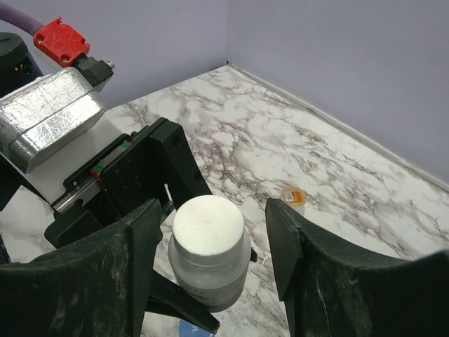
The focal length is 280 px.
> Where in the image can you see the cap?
(208, 225)
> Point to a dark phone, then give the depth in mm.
no dark phone in view
